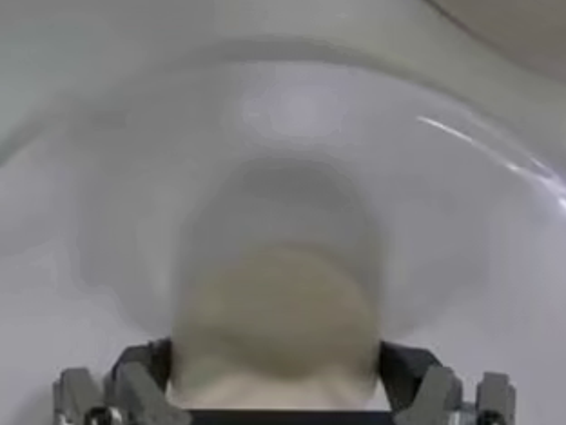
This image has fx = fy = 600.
**If I'm looking through this camera, how far away is the point at (x=447, y=347), in millimeters? Answer in JSON.**
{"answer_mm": 240}

**how far away is the point at (x=439, y=238) from the camera in this shot
In millimeters, please. Answer in JSON.**
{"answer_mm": 243}

**the depth at the point at (x=479, y=320), in millimeters? Answer in JSON.**
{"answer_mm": 241}

**How far does the camera sit from the point at (x=474, y=282), in millimeters? Answer in JSON.**
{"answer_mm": 242}

**Guess how far the point at (x=98, y=295) is from the lens. In millimeters, please. Answer in JSON.**
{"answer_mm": 233}

**What distance is the point at (x=398, y=391) from the camera at, in millimeters? Answer in JSON.**
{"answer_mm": 208}

**Estimate how far from the lens the point at (x=73, y=189) is. In millimeters, please. Answer in JSON.**
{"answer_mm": 228}

**Give an estimate of the distance between the point at (x=479, y=320) and the point at (x=73, y=189). In millimeters, please. Answer in JSON.**
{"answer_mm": 169}

